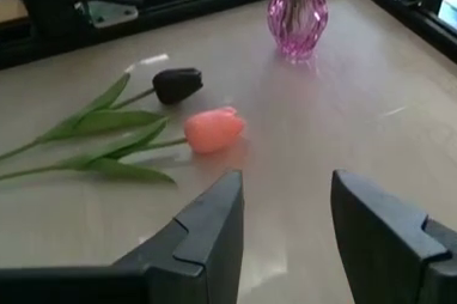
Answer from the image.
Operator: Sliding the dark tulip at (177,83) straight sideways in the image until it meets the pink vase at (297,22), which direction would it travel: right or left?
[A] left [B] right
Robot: B
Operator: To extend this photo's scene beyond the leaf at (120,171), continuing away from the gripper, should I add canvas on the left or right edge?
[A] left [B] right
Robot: A
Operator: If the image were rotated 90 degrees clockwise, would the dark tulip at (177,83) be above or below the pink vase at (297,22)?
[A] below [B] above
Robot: B
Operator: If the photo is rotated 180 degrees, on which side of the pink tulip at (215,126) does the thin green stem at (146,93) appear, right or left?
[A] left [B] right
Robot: B
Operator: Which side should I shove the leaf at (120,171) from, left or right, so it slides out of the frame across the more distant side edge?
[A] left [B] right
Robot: A
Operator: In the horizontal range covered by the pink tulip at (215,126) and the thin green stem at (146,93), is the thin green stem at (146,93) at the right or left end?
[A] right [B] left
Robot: B
